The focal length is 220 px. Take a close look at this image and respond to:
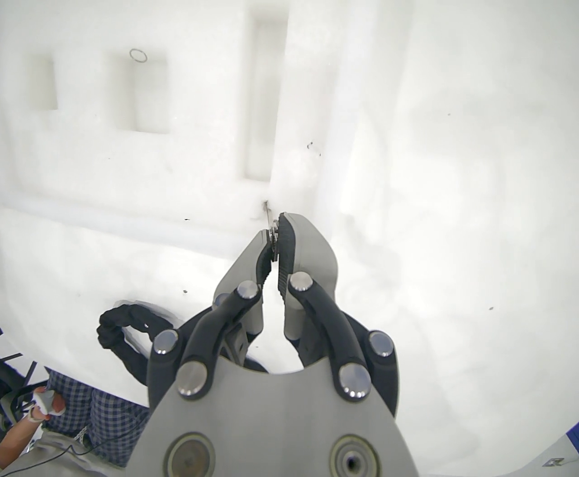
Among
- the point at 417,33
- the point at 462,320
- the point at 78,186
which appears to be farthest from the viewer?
the point at 462,320

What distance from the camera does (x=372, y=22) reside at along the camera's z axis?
0.110m

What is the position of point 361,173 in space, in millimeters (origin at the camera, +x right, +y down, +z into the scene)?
(63, -42, 167)

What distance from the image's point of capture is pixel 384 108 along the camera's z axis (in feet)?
0.485

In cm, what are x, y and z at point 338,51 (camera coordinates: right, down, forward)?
(3.4, -10.1, 11.9)

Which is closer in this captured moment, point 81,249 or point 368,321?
point 368,321

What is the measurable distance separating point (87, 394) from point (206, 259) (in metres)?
0.781

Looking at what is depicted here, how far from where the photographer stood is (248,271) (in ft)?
0.314

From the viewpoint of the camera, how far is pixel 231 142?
148 mm

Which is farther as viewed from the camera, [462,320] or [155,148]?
[462,320]

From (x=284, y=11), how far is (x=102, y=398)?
0.861 metres

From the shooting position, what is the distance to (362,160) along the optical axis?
163 mm

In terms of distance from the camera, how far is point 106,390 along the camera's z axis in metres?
0.368

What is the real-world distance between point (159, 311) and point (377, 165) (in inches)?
11.37

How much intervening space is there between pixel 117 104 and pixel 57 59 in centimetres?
6.0

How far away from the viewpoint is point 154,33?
0.128 metres

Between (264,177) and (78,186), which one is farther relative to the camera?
(78,186)

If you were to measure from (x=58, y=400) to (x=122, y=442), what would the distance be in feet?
0.741

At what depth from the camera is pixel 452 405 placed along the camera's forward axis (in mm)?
246

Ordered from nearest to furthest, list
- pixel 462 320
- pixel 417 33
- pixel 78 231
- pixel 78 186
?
pixel 417 33 < pixel 78 186 < pixel 462 320 < pixel 78 231

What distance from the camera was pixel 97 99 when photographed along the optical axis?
150mm

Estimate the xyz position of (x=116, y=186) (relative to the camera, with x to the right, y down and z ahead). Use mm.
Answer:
(-134, -32, 172)

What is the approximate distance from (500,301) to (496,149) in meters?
0.145
